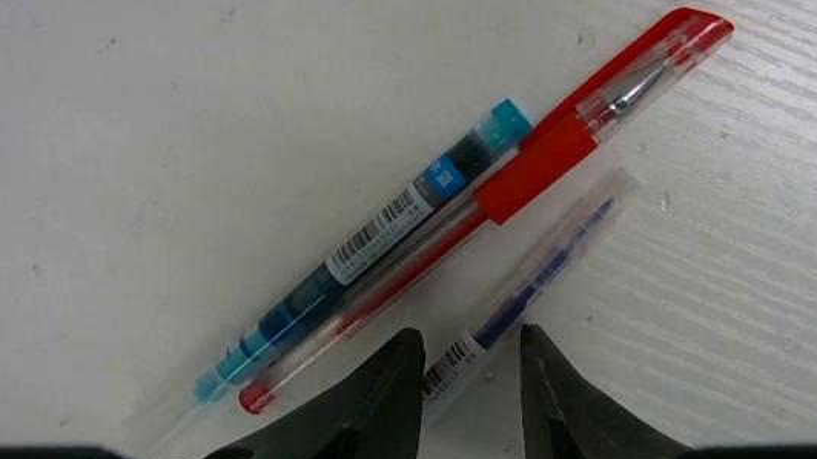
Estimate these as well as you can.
> Cropping away the half of the image with the red capped pen at column 536, row 157, which half would be kept, left or right?
left
> Which side of centre would the red capped pen at column 536, row 157 appear on in a copy of this photo wrongly mirrored left-to-right twice, left or right?
right
